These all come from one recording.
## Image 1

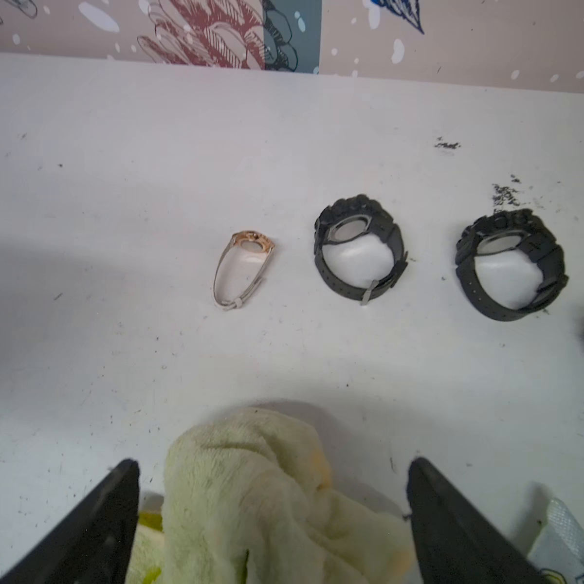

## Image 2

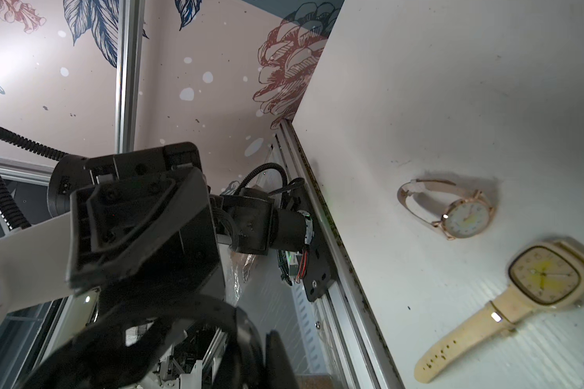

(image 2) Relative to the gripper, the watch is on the right.
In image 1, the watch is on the right.
